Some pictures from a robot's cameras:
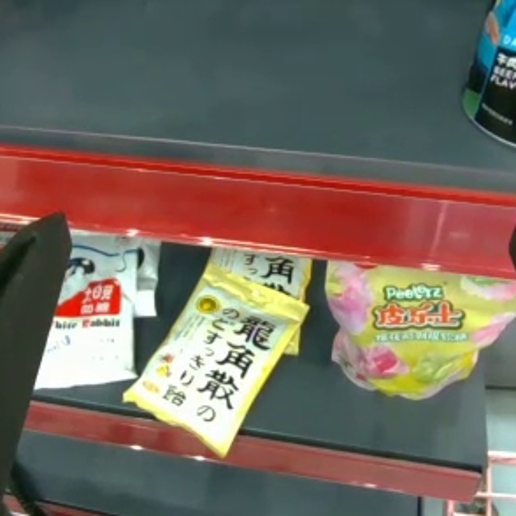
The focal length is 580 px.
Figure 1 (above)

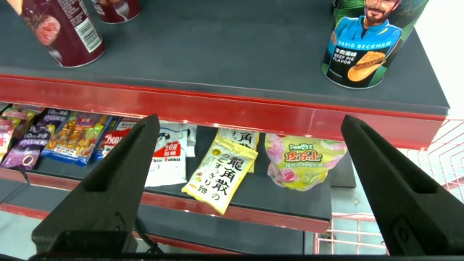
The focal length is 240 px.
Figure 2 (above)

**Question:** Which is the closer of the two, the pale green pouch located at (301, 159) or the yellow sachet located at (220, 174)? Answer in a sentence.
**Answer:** Between the yellow sachet located at (220, 174) and the pale green pouch located at (301, 159), the nearer to the camera turns out to be the pale green pouch.

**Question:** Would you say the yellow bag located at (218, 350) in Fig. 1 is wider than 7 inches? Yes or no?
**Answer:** no

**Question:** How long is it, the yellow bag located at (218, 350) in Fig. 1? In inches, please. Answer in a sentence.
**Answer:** The estimated length of the yellow bag located at (218, 350) in Fig. 1 is 7.3 inches.

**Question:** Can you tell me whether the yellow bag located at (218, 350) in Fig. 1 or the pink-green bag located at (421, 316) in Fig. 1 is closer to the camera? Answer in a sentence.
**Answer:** Of the two, the yellow bag located at (218, 350) in Fig. 1 and the pink-green bag located at (421, 316) in Fig. 1, the one nearest the camera is the pink-green bag.

